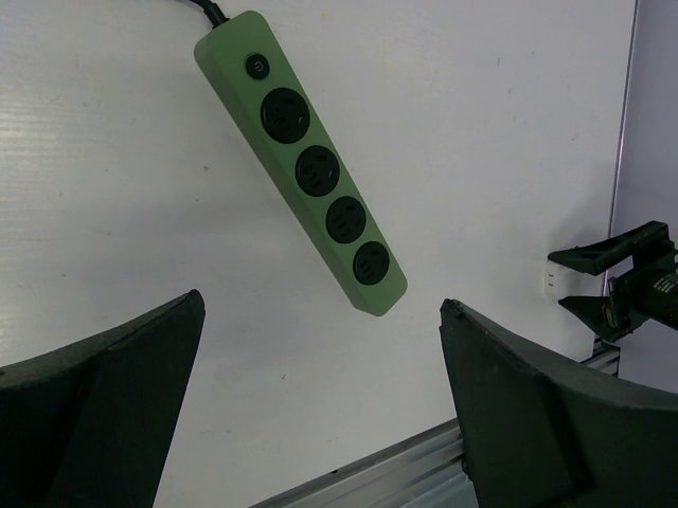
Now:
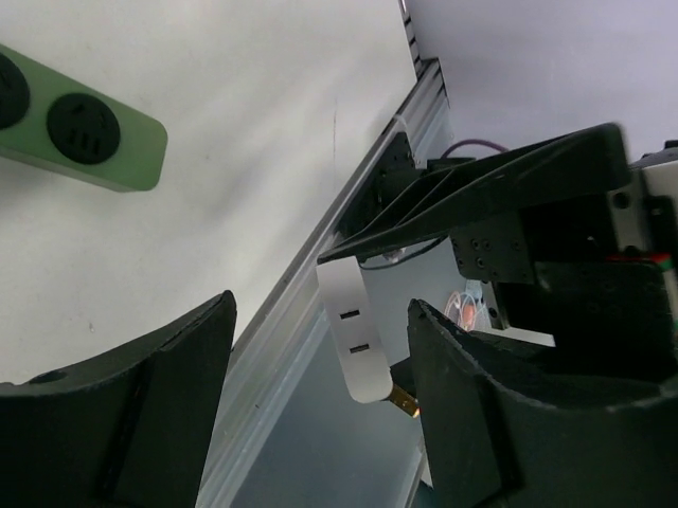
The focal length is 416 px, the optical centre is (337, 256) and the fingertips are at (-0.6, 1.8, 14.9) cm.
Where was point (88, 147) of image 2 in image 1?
[366, 273]
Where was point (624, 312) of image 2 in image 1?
out of view
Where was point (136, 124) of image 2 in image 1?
[395, 273]
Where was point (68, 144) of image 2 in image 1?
[358, 267]
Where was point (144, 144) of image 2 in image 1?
[392, 287]
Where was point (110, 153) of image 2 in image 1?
[374, 283]
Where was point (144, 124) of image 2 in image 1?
[399, 276]
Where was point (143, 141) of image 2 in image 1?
[393, 284]
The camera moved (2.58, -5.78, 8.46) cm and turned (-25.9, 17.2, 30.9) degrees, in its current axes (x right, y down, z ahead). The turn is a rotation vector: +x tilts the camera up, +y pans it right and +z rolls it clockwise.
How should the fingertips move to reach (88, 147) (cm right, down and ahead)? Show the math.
Match in image 1: (366, 273)
Lens distortion: small
With the camera's turn undone = (366, 273) rotated by (25.9, -17.2, -30.9) degrees = (191, 97)
Disparity in x = 191 - 88 = 103 px
Pixels from centre = 191 - 337 = -146 px
Depth = (focal length * move right - pixels from centre * move ahead) / disparity = (416 * 2.58 - (-146) * 8.46) / 103 = (1073.28 - (-1235.16)) / 103 = 2308.44 / 103 = 22.4 cm
Right of the camera: about -13.6 cm
Down from the camera: about -6.0 cm
From the fingertips = (right, down, depth) - fingertips = (-13.6, -6.0, 22.4) - (-0.6, 1.8, 14.9) = (-13.0, -7.8, 7.5) cm
Between the fingers? no
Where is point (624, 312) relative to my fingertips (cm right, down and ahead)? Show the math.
Match in image 1: out of view, so can't triangulate
Estimated depth: about 15.4 cm
Right of the camera: about 10.8 cm
Down from the camera: about 2.1 cm
From the fingertips = (right, down, depth) - fingertips = (10.8, 2.1, 15.4) - (-0.6, 1.8, 14.9) = (11.4, 0.3, 0.5) cm
Between the fingers? no
